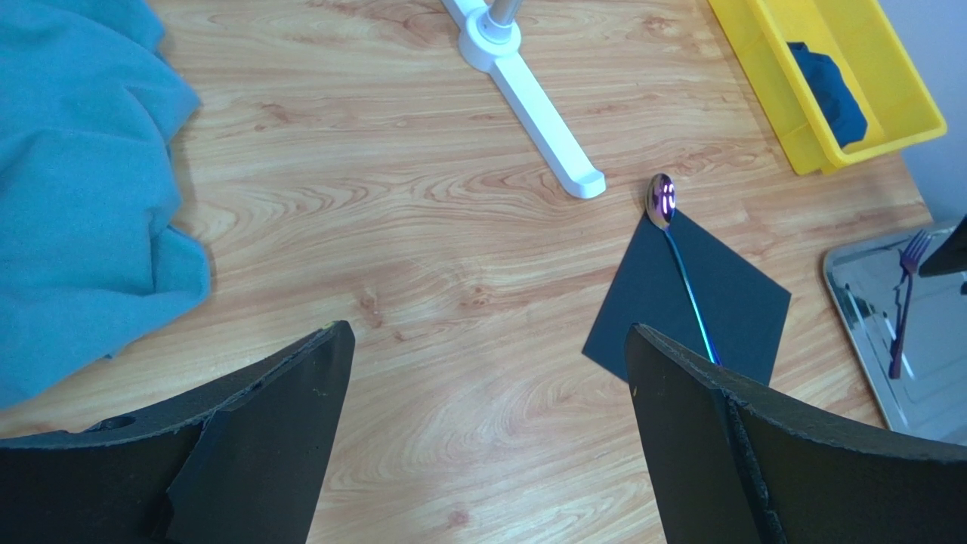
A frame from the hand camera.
Q1. If the gripper's shell got scuffed by the spoon at pixel column 659, row 206, which side, right or left in the camera's view, would the scuff most likely be on?
A1. right

Q2. If the gripper swept sideways toward the spoon at pixel column 659, row 206, which of its sides, right or left, would the gripper reach first, as seen from the camera?
A2. left

